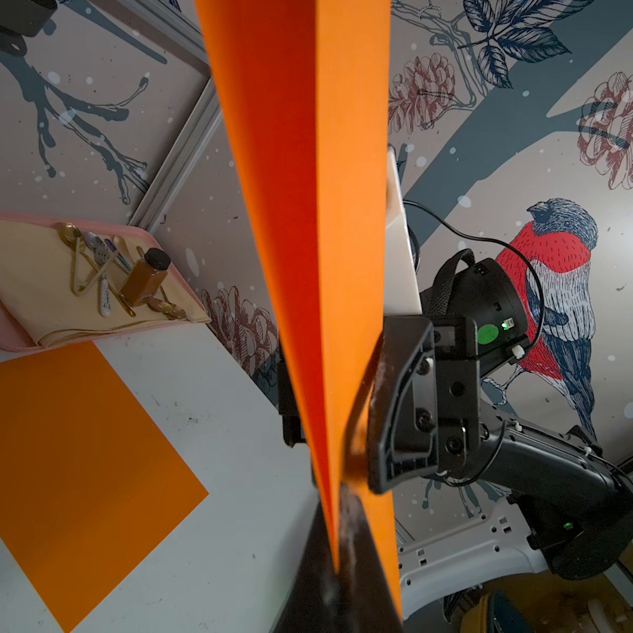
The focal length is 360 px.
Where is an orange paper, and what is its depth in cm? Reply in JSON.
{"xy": [82, 486], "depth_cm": 42.7}
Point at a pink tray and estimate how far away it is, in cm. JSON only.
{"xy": [5, 333], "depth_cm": 47.7}
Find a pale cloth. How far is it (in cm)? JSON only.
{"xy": [22, 253], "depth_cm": 57.2}
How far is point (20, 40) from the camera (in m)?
0.35
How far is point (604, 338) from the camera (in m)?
0.60
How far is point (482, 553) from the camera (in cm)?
40.9
